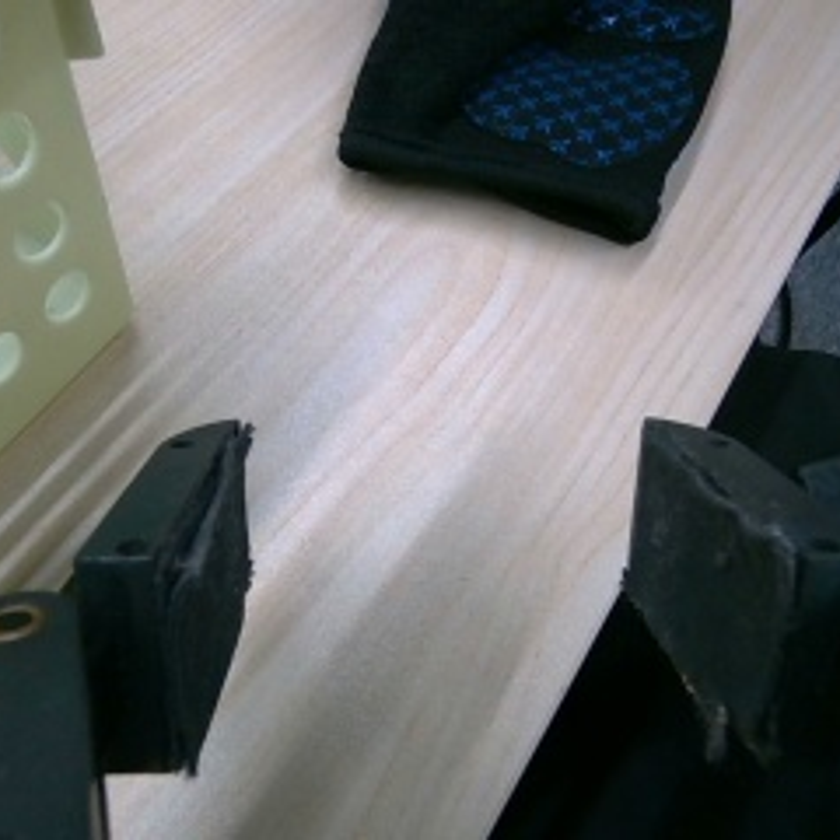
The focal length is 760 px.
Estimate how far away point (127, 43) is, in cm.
18.7
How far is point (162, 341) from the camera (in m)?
0.15
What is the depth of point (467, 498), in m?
0.13
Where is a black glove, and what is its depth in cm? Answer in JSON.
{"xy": [526, 96], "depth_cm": 17.3}
